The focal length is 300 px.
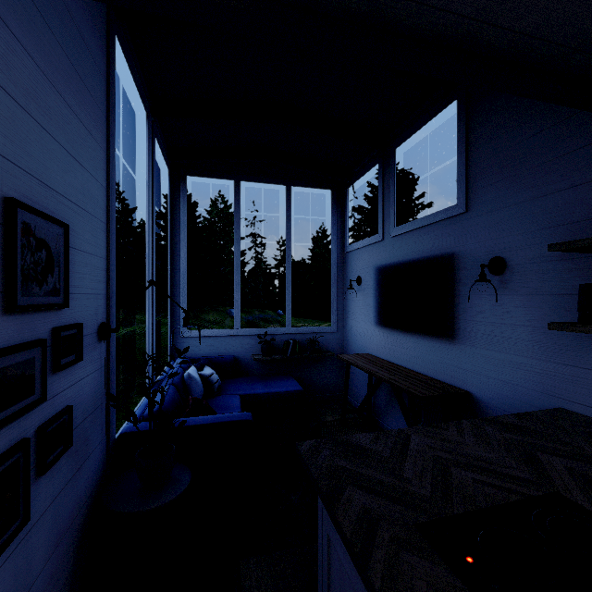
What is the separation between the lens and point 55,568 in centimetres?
127

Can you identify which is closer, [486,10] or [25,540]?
[486,10]

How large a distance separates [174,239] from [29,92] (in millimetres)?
3398

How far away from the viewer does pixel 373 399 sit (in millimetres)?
4152

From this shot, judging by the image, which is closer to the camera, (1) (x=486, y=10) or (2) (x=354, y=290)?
(1) (x=486, y=10)

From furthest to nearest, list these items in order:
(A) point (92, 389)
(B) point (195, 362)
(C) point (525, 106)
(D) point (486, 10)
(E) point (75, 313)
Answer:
(B) point (195, 362) → (C) point (525, 106) → (A) point (92, 389) → (E) point (75, 313) → (D) point (486, 10)

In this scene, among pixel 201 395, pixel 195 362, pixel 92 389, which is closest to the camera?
pixel 92 389

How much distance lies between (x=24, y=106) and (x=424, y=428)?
2.23 meters

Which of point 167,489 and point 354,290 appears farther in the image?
point 354,290

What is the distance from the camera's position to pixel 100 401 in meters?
1.77

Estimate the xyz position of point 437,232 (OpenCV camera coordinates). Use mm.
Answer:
(1405, -631, 2947)

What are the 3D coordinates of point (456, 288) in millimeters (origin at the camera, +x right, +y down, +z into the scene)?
(1469, -72, 2709)

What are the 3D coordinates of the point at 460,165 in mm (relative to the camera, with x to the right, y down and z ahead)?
(1466, -1169, 2643)

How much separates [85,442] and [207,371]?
2240mm

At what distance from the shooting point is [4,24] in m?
0.97

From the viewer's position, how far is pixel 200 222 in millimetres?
52000

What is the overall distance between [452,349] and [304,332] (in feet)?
8.25

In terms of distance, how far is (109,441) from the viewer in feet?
6.17

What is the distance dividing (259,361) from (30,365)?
3745mm

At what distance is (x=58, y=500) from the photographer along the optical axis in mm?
1304

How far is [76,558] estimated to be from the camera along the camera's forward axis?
1.47 meters

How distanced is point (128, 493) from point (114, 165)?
202 cm

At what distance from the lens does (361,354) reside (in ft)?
13.6
